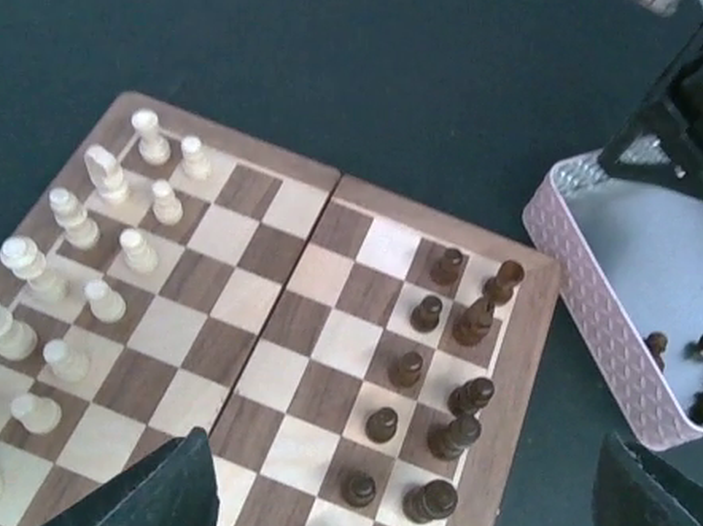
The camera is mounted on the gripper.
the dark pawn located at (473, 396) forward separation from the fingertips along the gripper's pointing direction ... 6.5 inches
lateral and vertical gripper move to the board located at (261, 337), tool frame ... Left by 3.0 inches; down by 4.1 inches
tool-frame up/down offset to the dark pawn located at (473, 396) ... Down by 4.5 inches
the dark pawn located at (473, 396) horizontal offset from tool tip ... Right by 1.2 inches
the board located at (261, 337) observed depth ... 12.7 inches
